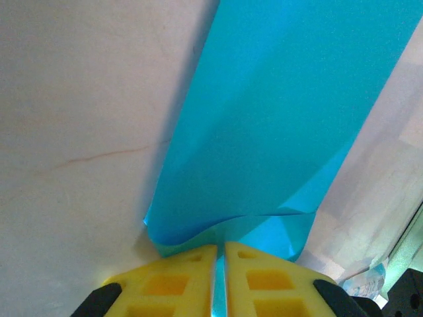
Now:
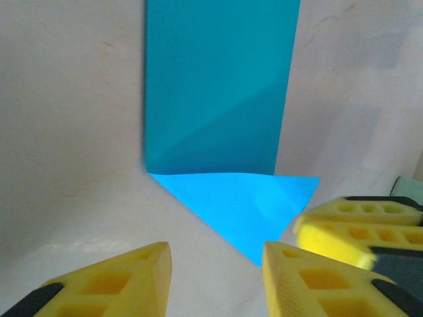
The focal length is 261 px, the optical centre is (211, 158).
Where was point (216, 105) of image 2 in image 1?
[213, 68]
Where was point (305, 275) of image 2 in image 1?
on the gripper
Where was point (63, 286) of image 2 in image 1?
on the gripper
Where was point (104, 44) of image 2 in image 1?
out of view
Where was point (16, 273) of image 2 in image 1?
out of view
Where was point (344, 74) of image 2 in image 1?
out of view
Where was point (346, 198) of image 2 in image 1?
moved
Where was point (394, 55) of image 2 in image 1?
out of view
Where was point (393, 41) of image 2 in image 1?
out of view
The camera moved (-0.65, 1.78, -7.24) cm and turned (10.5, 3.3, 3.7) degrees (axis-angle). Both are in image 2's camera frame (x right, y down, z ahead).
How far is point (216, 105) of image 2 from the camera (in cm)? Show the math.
Same point in image 1: (213, 68)
Lens distortion: small
Without the rotation = (213, 68) rotated by (-10.5, -3.3, -3.7) degrees = (194, 119)
Parallax in x = 194 - 216 = -22 px
Pixels from centre = 194 - 211 = -17 px
Depth = (focal length * move right - pixels from centre * move ahead) / parallax = (261 * (-0.65) - (-17) * (-7.24)) / (-22) = (-169.65 - 123.08) / (-22) = -292.73 / (-22) = 13.3 cm
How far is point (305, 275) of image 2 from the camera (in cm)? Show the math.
Same point in image 1: it moves with the camera, so can't triangulate
Depth: about 6.9 cm
